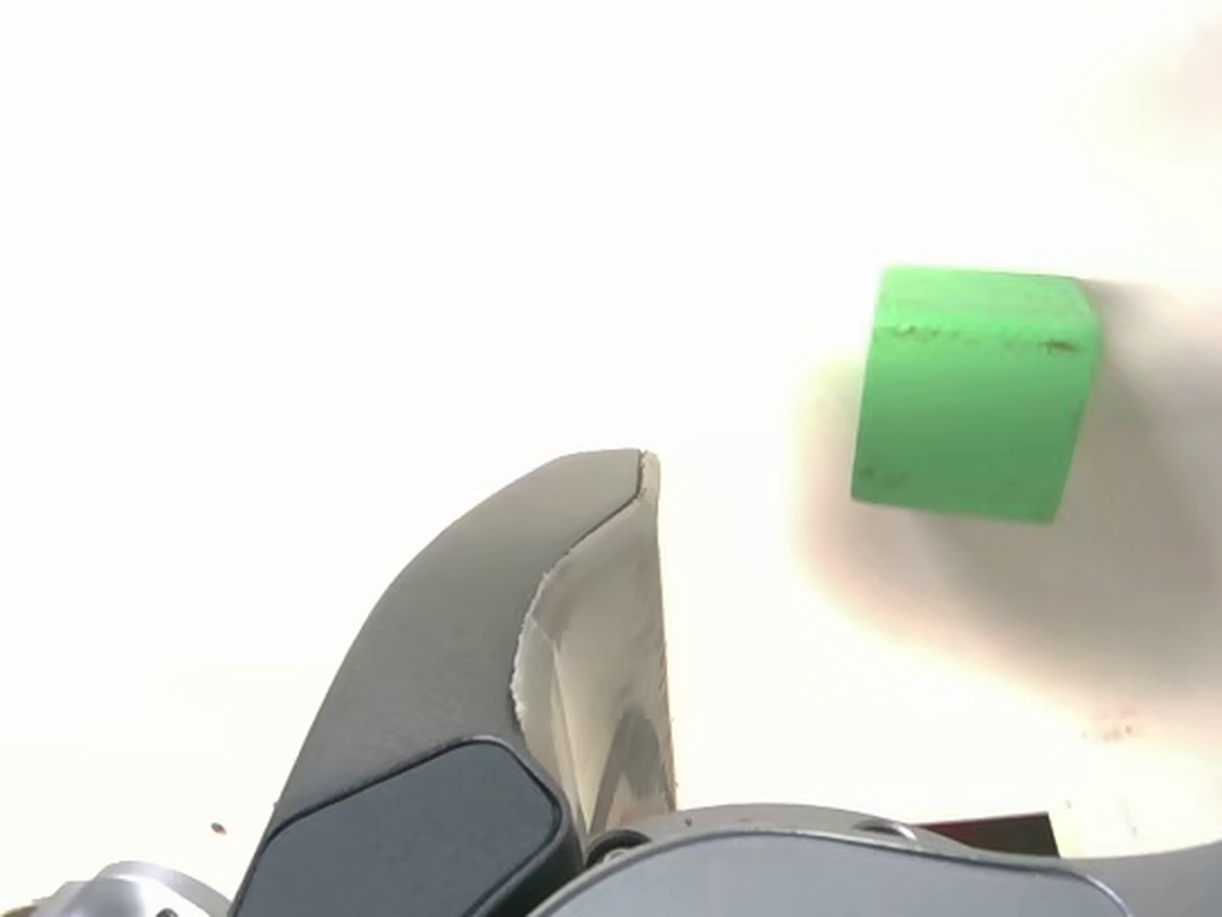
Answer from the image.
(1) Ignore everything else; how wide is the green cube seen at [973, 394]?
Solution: ~3.9 cm
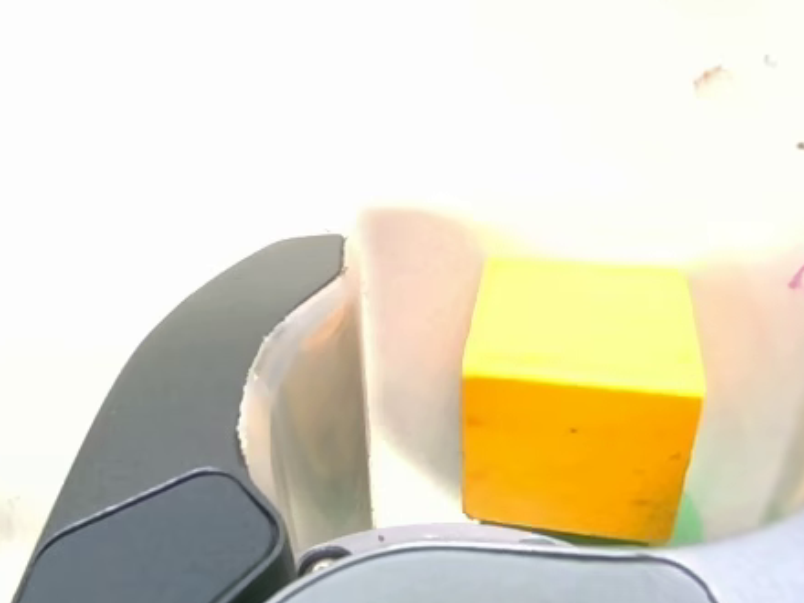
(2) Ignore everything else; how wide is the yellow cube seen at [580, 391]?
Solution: ~4.0 cm
